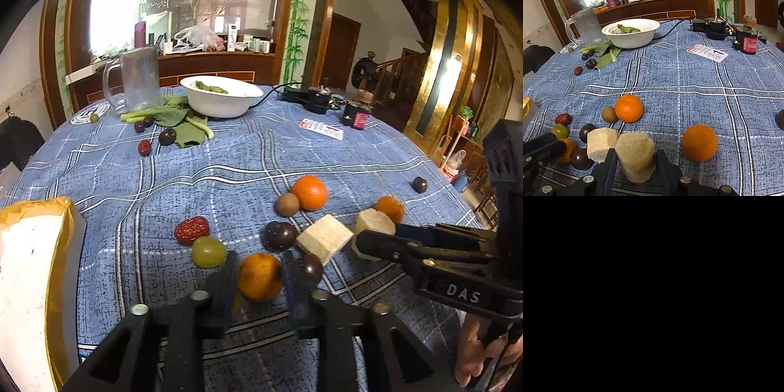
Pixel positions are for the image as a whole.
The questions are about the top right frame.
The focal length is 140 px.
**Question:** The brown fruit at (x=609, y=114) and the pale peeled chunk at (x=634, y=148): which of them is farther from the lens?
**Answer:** The brown fruit.

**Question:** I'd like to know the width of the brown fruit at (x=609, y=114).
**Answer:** Roughly 0.020 m.

